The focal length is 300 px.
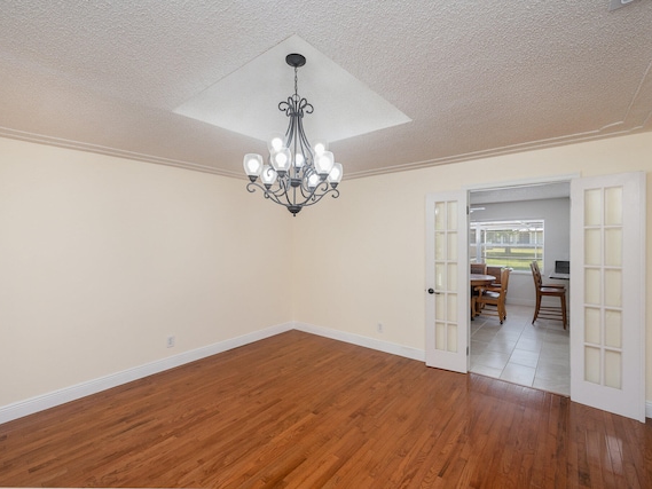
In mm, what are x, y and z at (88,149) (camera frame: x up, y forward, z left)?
(954, 3078, 2378)

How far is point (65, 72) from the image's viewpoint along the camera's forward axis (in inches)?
69.1

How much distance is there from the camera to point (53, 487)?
6.46 feet

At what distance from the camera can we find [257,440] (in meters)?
2.38

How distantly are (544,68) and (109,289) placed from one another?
13.7 feet

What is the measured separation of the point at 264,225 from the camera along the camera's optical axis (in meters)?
4.81

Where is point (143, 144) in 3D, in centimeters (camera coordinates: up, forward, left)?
(98, 302, 180)

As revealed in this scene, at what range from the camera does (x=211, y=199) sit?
13.6 feet

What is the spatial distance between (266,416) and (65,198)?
286cm

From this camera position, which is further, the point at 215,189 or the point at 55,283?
the point at 215,189

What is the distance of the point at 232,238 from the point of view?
4.39 metres

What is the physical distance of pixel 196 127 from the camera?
8.61 ft

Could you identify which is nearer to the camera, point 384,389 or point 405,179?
point 384,389

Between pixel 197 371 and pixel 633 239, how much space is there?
4.61 m

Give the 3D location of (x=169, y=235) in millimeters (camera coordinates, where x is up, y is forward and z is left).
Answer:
(112, 3747, 1926)

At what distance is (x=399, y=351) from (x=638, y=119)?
3.33 m

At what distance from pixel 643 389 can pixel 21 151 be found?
585 cm

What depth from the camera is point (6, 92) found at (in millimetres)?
1961

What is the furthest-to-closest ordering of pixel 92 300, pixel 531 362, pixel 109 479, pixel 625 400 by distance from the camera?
pixel 531 362, pixel 92 300, pixel 625 400, pixel 109 479

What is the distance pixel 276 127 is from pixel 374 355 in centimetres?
310

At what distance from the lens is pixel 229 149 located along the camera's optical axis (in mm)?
3182

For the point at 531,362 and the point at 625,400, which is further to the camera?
the point at 531,362

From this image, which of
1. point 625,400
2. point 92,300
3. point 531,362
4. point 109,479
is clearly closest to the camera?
point 109,479
